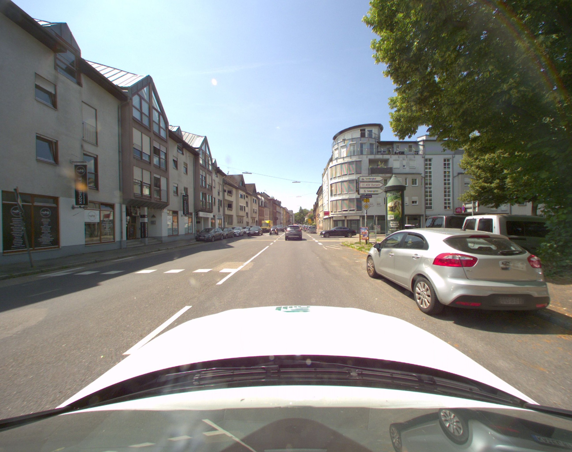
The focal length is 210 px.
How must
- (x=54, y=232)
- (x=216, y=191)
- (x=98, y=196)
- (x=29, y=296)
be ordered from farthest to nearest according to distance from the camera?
(x=216, y=191) > (x=98, y=196) > (x=54, y=232) > (x=29, y=296)

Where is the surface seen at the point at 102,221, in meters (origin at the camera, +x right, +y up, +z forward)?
(-12.39, 0.22, 14.17)

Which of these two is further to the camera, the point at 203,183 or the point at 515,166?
the point at 203,183

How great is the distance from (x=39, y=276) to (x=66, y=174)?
6963 mm

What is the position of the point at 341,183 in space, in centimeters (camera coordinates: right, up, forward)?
(799, 630, 3335)

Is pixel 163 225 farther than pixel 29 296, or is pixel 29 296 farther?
pixel 163 225

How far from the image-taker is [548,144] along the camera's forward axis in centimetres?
617

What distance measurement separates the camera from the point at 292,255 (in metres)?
10.5

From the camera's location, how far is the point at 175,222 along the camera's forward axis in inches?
906

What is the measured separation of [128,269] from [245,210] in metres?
44.0

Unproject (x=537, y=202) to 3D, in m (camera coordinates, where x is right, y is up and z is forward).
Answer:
(7.22, 0.64, 6.25)

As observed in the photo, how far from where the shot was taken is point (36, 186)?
999 centimetres

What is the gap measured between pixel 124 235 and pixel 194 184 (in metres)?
13.0

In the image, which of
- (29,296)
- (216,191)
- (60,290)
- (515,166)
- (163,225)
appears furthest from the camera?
(216,191)

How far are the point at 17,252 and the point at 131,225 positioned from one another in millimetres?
8745

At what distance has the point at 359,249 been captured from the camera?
1302 centimetres

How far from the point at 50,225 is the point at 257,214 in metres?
55.1

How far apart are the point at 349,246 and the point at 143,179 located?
54.0 feet

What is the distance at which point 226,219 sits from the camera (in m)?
43.2

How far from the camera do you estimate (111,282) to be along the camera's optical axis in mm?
6058

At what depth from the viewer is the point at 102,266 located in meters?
8.80

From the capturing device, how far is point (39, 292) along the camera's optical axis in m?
5.28
